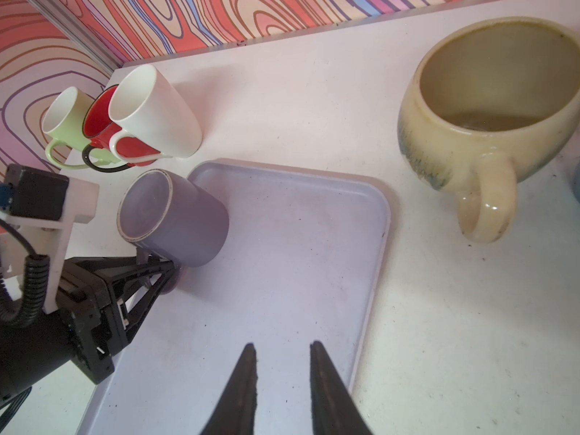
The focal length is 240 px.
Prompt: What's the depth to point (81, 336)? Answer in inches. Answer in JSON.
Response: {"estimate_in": 6.3}

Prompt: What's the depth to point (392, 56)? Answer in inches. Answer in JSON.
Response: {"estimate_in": 11.6}

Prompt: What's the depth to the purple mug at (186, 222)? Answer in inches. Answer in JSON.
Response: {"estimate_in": 9.5}

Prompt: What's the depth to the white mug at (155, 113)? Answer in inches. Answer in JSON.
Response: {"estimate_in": 11.4}

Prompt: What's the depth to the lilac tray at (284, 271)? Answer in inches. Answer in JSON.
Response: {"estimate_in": 9.9}

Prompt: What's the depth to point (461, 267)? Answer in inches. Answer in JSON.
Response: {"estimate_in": 8.0}

